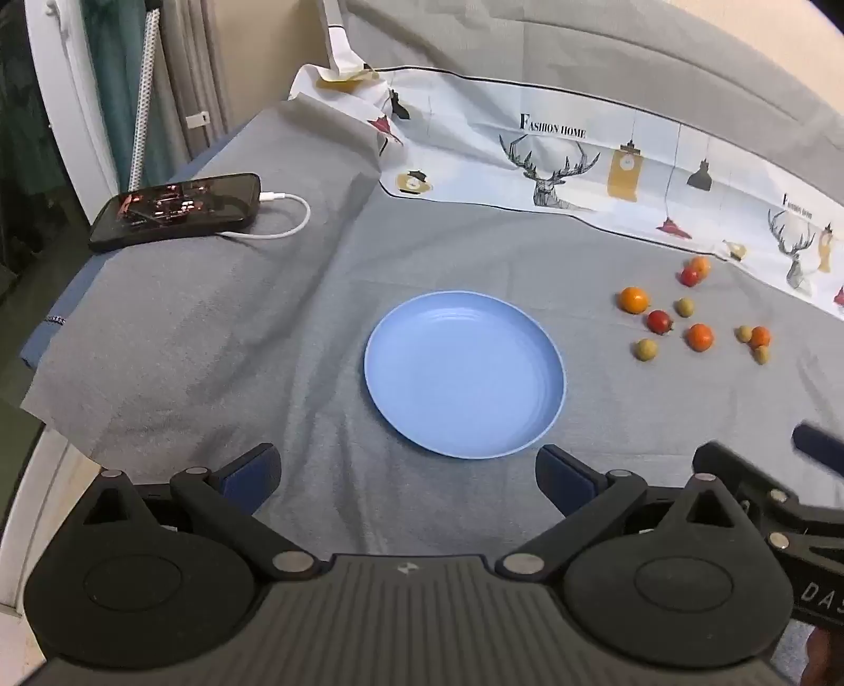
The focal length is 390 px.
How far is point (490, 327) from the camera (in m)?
0.410
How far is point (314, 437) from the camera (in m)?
0.331
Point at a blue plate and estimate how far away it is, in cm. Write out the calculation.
Position in the image: (464, 374)
Endpoints: (364, 375), (564, 375)
Size in the image = 564 - 364 = 200 px
True size ~ 19.2 cm
Distance = focal length * true size / size in the image = 390 * 19.2 / 200 = 37.4 cm
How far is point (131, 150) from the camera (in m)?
0.608
